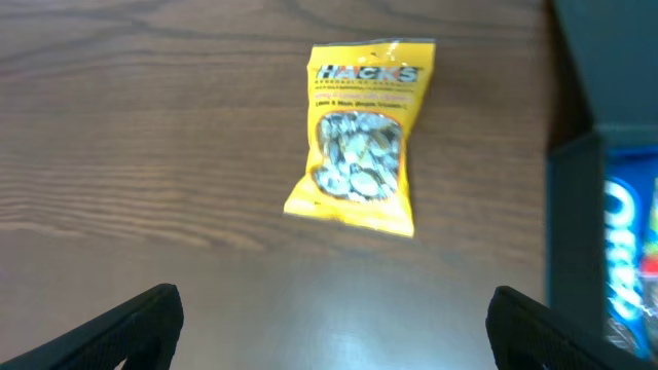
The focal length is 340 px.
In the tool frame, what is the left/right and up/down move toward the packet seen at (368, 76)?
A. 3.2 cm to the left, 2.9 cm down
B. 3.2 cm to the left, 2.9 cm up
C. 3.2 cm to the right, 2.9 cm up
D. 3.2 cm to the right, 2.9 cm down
C
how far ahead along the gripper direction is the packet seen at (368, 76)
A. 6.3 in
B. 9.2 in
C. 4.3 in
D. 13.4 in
B
